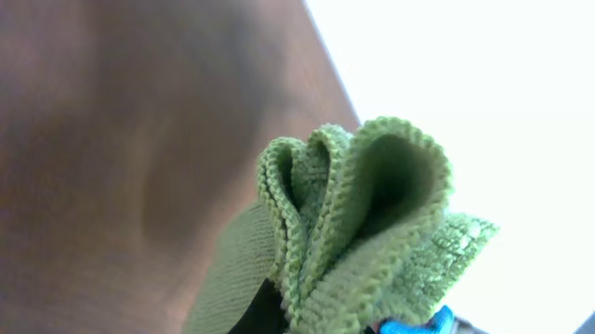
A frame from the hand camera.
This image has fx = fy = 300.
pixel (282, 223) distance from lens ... 9 cm
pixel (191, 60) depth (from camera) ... 21 cm
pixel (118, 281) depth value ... 19 cm
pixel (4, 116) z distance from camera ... 14 cm
